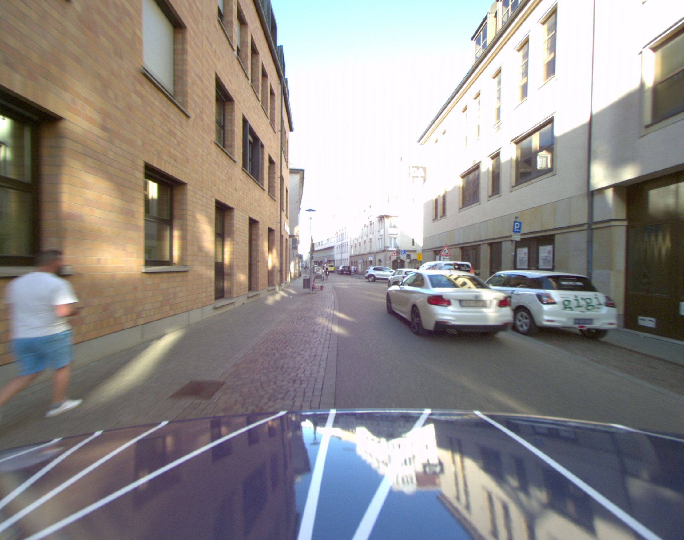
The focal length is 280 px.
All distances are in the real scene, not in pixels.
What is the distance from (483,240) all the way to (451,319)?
1156 centimetres

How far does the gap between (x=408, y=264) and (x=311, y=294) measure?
22.3 metres

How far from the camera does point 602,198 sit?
28.1 ft

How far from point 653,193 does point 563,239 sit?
2.61 m

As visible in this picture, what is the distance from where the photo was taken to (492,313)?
4.91m

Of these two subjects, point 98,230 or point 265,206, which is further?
point 265,206

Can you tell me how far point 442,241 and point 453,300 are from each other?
15.8m

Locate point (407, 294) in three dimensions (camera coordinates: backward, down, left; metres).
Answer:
(-6.84, 0.60, -1.56)

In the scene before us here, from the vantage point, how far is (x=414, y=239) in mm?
37662

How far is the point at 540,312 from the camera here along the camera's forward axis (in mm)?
6012

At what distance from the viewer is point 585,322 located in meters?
5.85

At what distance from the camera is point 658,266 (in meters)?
7.45

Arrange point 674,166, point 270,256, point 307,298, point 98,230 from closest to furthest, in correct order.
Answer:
point 98,230
point 674,166
point 307,298
point 270,256

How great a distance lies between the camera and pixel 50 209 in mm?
3630

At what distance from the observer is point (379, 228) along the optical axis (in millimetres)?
38119

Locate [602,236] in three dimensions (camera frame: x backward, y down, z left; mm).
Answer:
(-8576, -1003, -7721)

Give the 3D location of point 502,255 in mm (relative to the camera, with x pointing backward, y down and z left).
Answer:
(-13319, -686, -7476)

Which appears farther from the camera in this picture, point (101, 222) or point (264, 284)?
point (264, 284)

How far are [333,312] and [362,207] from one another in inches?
1459

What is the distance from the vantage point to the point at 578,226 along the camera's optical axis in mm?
9378

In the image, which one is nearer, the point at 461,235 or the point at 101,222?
the point at 101,222

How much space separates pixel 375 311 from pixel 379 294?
20.3ft

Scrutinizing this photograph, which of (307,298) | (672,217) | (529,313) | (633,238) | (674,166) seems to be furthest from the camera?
(307,298)
